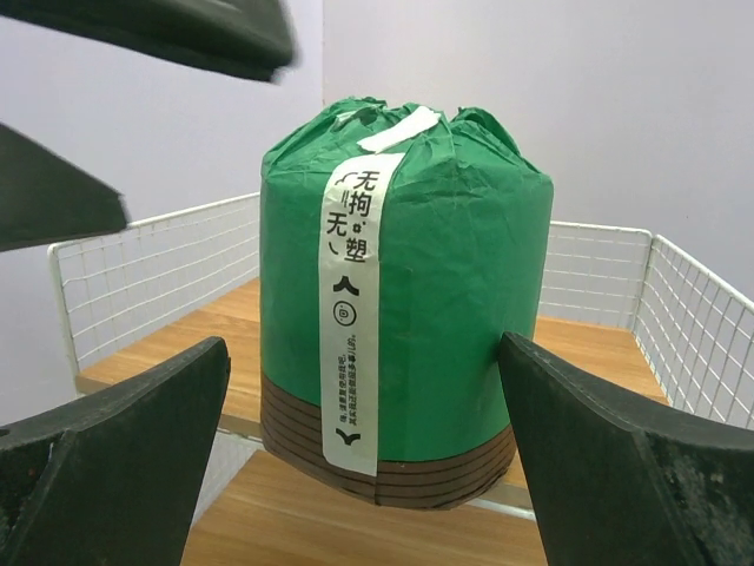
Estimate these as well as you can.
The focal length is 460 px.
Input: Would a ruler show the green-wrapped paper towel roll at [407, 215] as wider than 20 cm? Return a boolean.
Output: False
